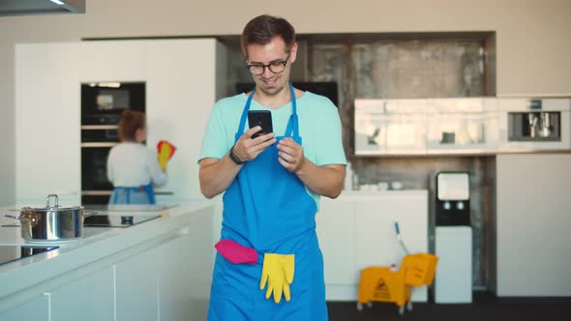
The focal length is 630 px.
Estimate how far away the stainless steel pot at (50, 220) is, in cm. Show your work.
Opposite edges: (5, 216), (85, 216)
True size ~ 25.2 cm
Apparent size = 85 - 5 = 80 px
Distance = focal length * true size / apparent size = 630 * 25.2 / 80 = 198.4 cm
